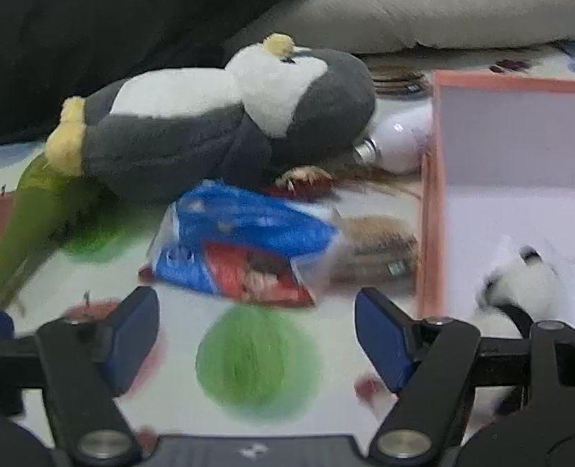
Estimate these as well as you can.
> Pixel (348, 330) and pixel (264, 423): which is further from the camera? Tell me briefly.
Ranking pixel (348, 330) and pixel (264, 423) by depth, the farther comes out as pixel (348, 330).
> How long would a straight line from pixel (81, 311) to pixel (450, 406) be? Tell me briefly.
In the real scene, pixel (81, 311) and pixel (450, 406) are separated by 38.5 centimetres, point to point.
> What's the straight distance from pixel (348, 330) over to pixel (46, 52)? Tell me briefly.
Pixel (348, 330) and pixel (46, 52) sit about 49.3 centimetres from each other.
> I need the actual distance from pixel (264, 423) to pixel (7, 183), not the on-screen one. Tell me briefly.
distance from pixel (264, 423) to pixel (7, 183) is roughly 43.0 centimetres
